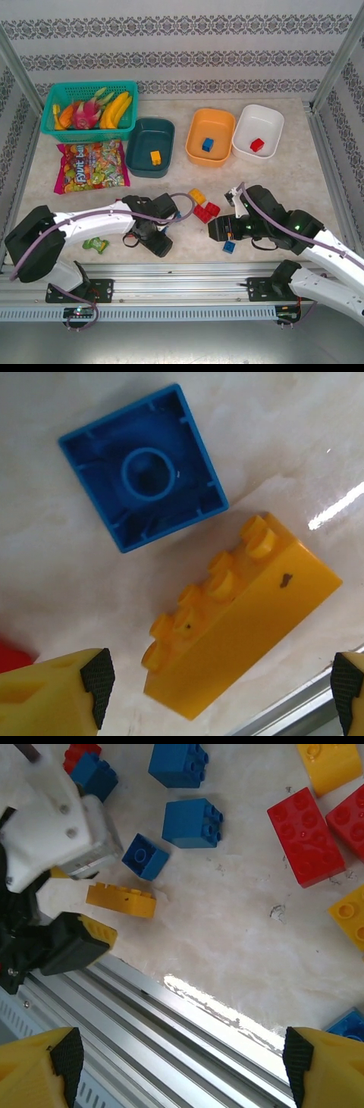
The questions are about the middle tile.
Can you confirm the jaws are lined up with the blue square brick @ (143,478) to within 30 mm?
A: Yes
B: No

B

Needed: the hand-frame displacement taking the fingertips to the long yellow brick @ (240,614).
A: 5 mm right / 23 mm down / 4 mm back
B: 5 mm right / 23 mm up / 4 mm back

B

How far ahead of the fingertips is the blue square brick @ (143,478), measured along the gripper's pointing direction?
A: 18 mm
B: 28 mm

A

